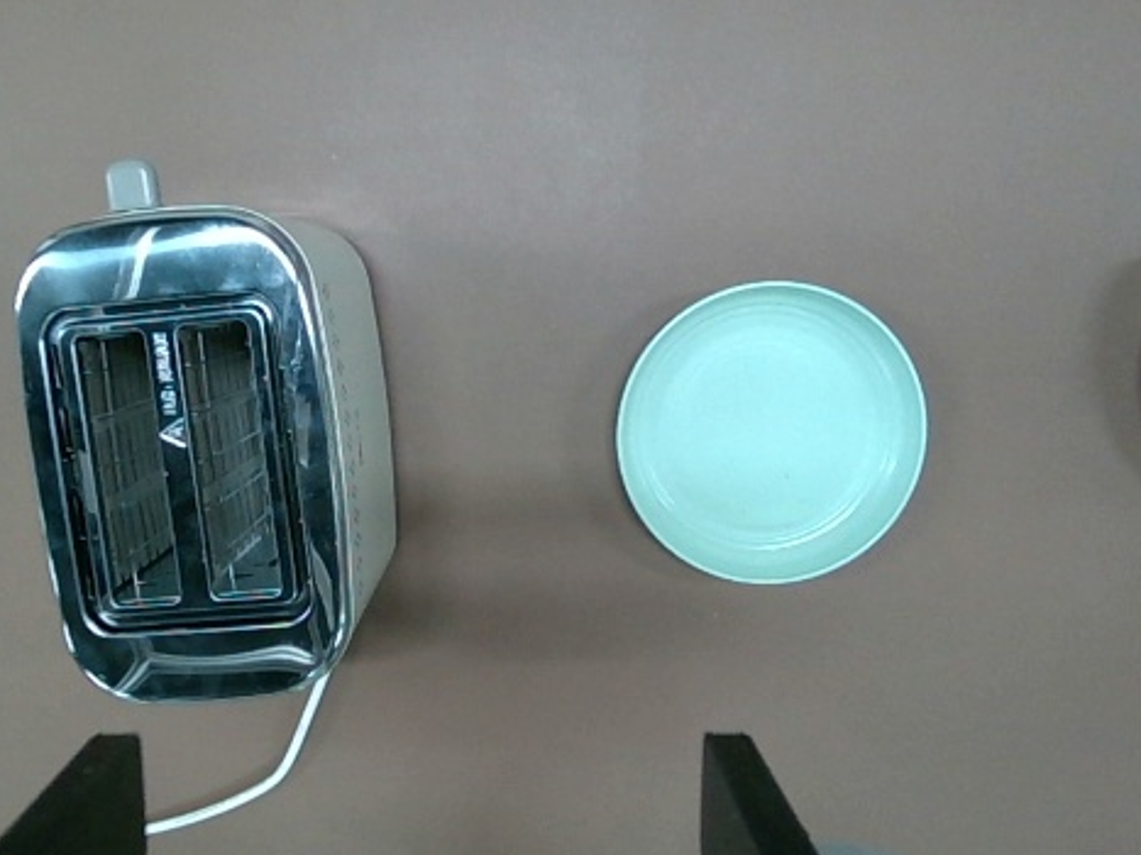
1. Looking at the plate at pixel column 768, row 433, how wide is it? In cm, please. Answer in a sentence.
Edge to edge, the plate at pixel column 768, row 433 spans 19.8 centimeters.
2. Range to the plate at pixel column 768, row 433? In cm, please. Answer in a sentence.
Relative to the camera, the plate at pixel column 768, row 433 sits at a depth of 62.5 centimeters.
